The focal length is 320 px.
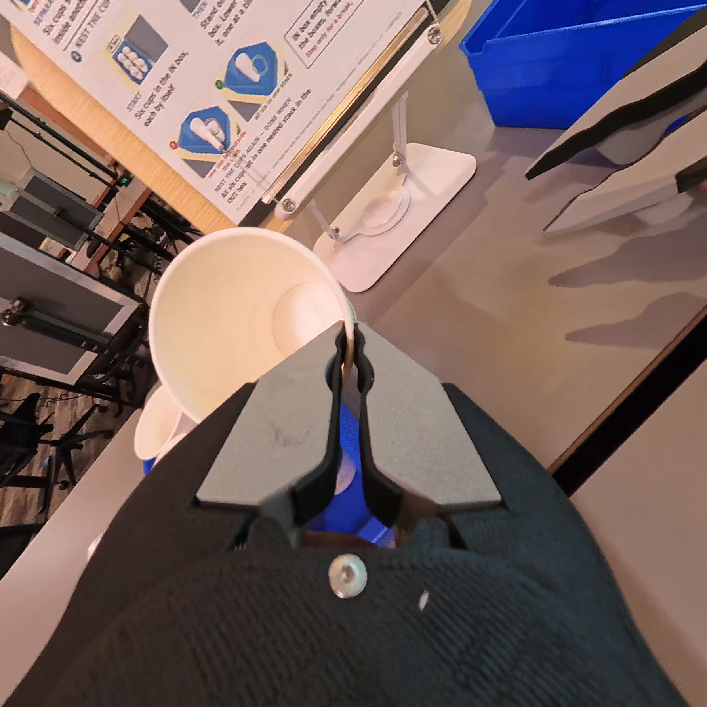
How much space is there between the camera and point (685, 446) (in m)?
0.204

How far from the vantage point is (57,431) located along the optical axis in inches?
120.81

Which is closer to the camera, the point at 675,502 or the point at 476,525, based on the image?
the point at 476,525

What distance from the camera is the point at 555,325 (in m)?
0.274

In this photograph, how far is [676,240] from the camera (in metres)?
0.250

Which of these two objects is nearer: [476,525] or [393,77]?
[476,525]

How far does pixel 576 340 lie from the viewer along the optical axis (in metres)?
0.261

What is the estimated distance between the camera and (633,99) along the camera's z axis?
189mm

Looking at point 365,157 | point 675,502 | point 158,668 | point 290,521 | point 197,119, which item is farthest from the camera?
point 365,157

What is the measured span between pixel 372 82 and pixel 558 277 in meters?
0.243

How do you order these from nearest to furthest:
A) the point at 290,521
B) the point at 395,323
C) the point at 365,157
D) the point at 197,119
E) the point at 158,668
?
1. the point at 158,668
2. the point at 290,521
3. the point at 197,119
4. the point at 395,323
5. the point at 365,157

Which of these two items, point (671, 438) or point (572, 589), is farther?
point (671, 438)

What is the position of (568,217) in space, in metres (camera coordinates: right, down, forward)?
(0.136, -0.086, 0.203)

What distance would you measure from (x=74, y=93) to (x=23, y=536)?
1.875 metres

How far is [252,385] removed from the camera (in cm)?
9.4

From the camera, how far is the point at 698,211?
25.0 cm

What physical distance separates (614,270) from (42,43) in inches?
18.76

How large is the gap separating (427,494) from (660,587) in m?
0.230

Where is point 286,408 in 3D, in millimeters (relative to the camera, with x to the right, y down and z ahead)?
(-18, 15, 86)

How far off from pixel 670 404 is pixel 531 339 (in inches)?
3.86

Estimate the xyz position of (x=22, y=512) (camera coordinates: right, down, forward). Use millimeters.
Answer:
(-2915, 1396, 2778)

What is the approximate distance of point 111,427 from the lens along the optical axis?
2461mm

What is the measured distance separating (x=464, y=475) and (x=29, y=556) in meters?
0.988
